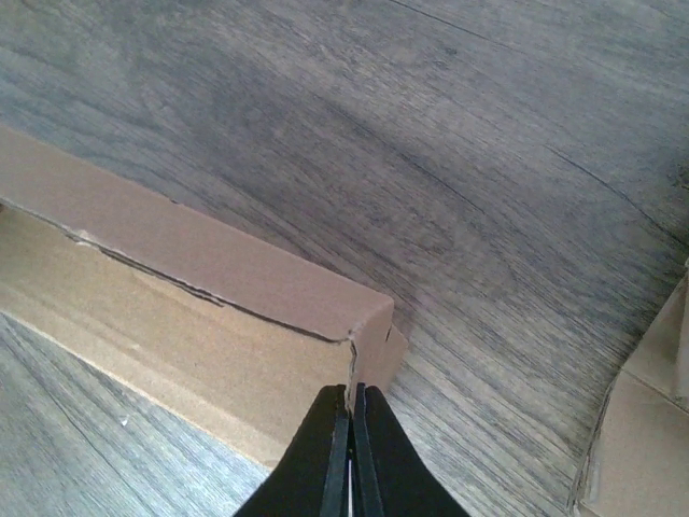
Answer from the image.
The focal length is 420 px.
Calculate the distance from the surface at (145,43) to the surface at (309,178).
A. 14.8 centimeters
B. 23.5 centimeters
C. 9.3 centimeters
A.

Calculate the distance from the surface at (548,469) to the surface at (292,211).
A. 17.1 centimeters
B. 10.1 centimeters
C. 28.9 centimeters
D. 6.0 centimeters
A.

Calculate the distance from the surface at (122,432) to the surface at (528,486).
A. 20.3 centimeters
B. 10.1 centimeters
A.

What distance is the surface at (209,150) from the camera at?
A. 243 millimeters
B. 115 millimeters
A.

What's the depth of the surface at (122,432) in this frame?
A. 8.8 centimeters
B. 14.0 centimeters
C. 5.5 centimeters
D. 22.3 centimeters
D.

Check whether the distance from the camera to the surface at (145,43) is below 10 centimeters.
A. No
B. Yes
A.

